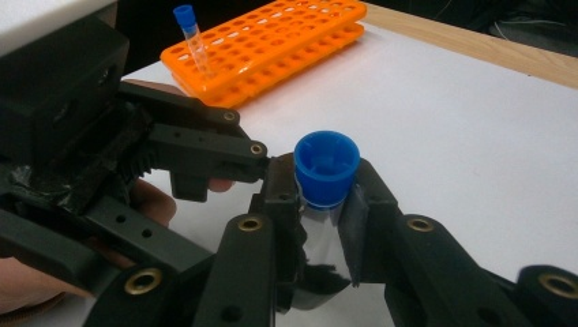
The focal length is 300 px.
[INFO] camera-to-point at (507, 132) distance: 0.259 metres
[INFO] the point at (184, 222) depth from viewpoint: 0.247 metres
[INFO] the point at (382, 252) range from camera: 0.079 metres
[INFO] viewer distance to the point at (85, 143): 0.114 metres
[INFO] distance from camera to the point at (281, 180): 0.087 metres
